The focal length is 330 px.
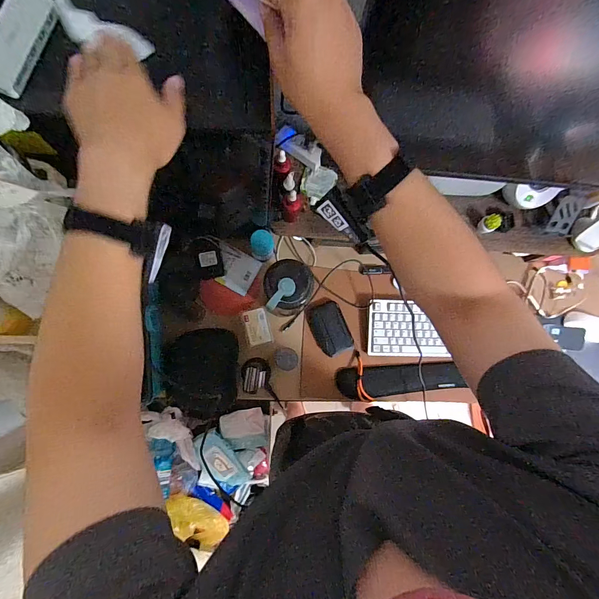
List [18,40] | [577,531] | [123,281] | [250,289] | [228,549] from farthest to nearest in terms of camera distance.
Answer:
[250,289] → [18,40] → [123,281] → [228,549] → [577,531]

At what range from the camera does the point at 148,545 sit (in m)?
0.241

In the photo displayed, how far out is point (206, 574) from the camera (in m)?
0.249

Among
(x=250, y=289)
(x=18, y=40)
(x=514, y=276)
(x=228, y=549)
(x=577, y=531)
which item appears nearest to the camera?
(x=577, y=531)

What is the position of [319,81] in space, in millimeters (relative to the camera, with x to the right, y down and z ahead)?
(19, -191, 321)

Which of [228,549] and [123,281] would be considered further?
[123,281]

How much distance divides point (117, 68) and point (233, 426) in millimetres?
789

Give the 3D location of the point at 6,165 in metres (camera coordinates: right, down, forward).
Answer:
(-0.278, -0.124, 0.343)

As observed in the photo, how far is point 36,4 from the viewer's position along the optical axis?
0.387 metres

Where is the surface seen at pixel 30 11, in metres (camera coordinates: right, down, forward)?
(-0.272, -0.289, 0.383)

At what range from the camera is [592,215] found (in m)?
0.778

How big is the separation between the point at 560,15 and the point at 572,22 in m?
0.037

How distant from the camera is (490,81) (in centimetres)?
87.9

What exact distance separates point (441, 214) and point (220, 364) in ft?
2.370

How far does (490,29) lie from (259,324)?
0.867 m

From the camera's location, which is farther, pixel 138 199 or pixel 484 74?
pixel 484 74

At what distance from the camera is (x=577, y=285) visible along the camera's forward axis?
0.834m

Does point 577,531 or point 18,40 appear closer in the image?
point 577,531

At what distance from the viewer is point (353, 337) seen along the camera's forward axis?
2.582ft

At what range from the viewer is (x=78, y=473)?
262 mm

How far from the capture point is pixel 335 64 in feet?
1.053

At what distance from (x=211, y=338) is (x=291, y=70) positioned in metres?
0.699

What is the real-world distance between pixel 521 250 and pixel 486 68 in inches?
17.87
